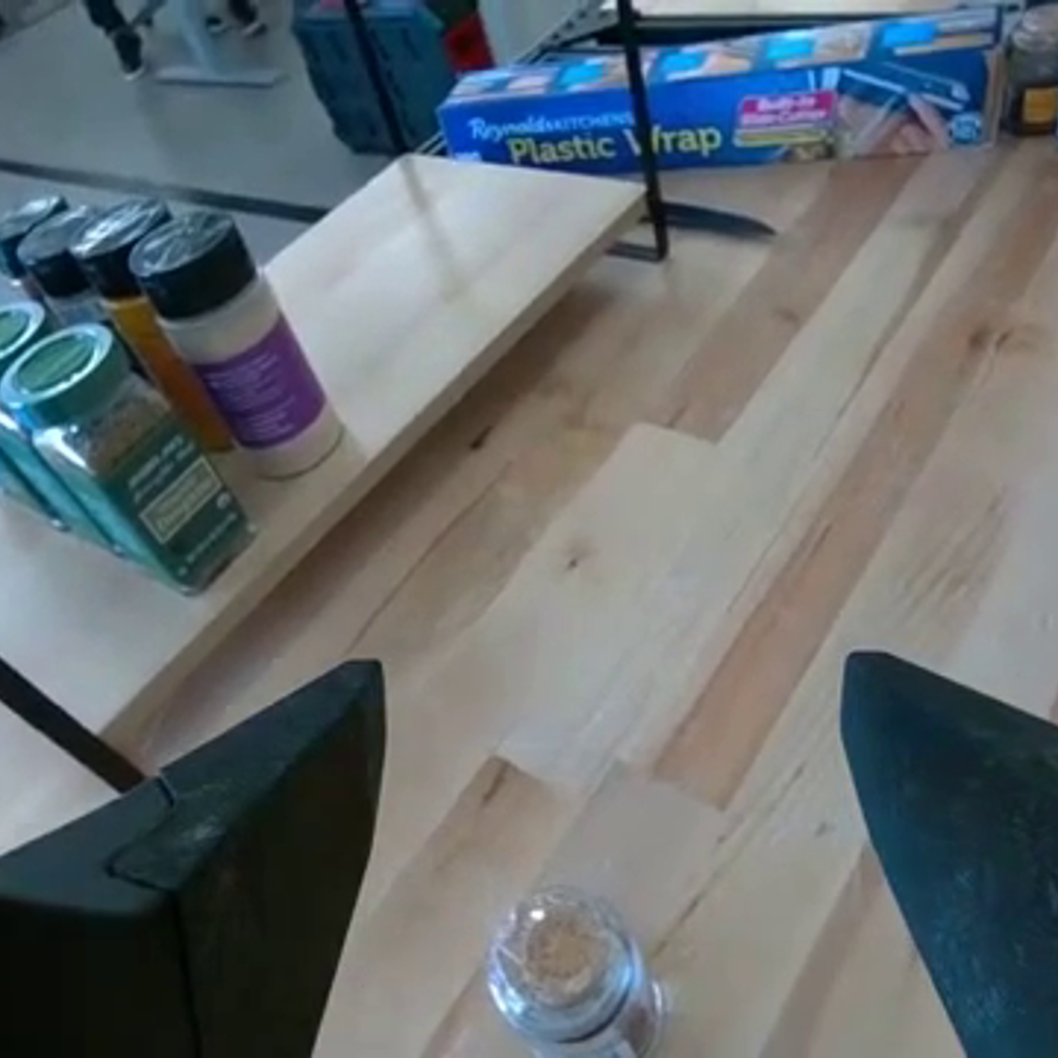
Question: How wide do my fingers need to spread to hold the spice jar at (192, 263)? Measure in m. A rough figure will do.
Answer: 0.04

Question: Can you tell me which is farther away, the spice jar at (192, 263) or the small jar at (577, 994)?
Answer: spice jar

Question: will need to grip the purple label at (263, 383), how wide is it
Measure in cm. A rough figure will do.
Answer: 4

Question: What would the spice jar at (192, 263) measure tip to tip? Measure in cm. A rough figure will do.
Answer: 11

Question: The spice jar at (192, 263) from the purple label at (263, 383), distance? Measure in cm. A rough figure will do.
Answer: 6

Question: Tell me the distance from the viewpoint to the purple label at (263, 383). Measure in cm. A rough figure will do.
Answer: 40

